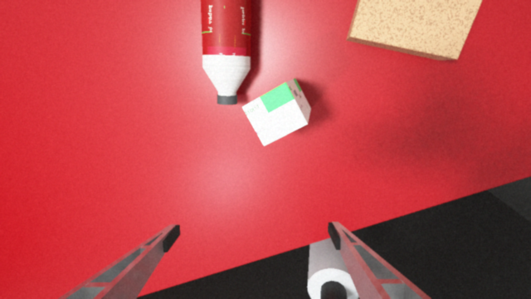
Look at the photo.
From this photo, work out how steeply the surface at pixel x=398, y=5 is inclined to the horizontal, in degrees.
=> 0°
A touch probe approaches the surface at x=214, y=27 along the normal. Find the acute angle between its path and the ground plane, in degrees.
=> 81°
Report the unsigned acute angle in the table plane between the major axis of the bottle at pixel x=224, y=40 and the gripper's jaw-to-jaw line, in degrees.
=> 87°
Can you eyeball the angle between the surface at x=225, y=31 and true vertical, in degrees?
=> 74°
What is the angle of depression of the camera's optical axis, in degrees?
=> 70°
